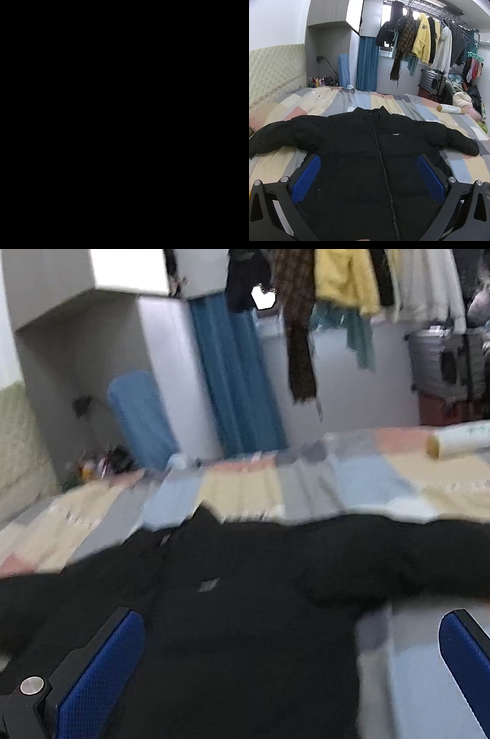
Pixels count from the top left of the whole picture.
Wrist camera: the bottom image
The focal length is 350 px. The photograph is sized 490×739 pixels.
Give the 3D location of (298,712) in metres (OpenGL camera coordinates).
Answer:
(0.048, -0.223, -0.309)

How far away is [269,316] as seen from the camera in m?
2.05

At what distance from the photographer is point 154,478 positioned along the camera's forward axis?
115.9cm

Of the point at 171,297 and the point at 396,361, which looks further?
the point at 396,361

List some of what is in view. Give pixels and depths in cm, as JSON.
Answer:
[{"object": "jacket", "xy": [233, 619], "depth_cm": 45.0}]

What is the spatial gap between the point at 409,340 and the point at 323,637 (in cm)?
216.7

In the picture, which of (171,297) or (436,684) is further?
(171,297)

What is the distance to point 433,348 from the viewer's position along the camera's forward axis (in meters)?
1.61

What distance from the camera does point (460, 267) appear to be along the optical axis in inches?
39.20

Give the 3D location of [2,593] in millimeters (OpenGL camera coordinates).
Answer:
(-485, -184, -555)

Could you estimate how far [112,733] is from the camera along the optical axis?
311 millimetres

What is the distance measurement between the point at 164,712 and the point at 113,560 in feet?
1.20

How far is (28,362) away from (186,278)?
114.0 cm

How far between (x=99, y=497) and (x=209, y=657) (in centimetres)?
81.2

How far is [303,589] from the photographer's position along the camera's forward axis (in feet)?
1.51

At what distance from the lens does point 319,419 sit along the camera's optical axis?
2336 millimetres

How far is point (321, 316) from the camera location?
5.521 feet

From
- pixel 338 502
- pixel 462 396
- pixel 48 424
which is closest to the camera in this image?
pixel 338 502
